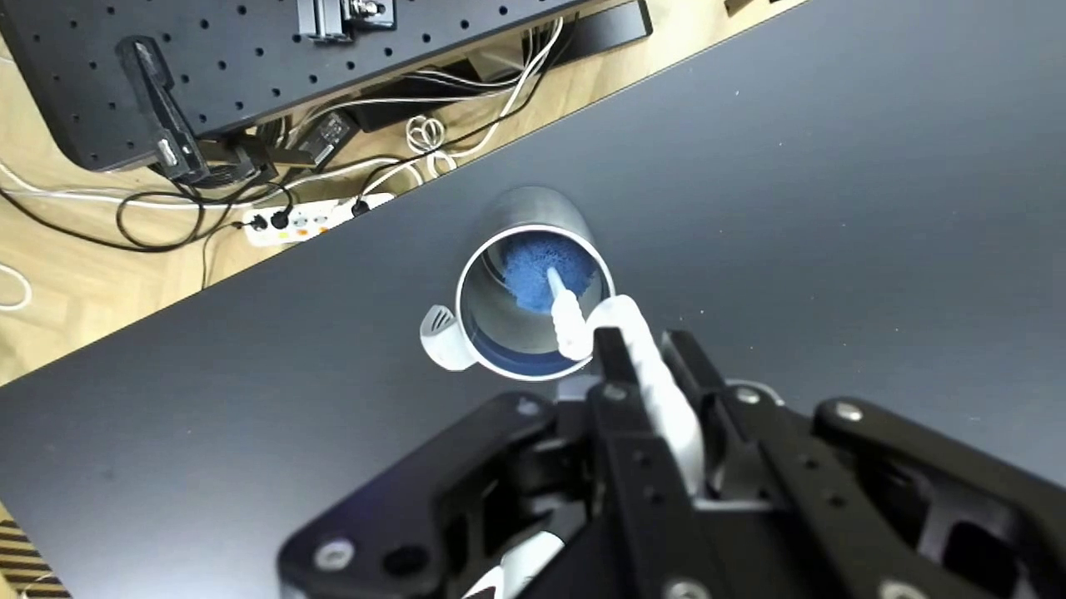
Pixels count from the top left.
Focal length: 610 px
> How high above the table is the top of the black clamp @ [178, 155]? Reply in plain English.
It reaches 3.4 inches.
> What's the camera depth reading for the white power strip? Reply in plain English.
The camera is 49.5 inches from the white power strip.
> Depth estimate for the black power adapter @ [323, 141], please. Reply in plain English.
Around 48.1 inches.
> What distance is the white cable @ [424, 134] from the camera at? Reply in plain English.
The white cable @ [424, 134] sits about 48.3 inches away.
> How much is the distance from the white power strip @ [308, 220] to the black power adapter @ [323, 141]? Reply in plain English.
6.5 inches or so.
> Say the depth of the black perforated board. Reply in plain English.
Roughly 17.8 inches.
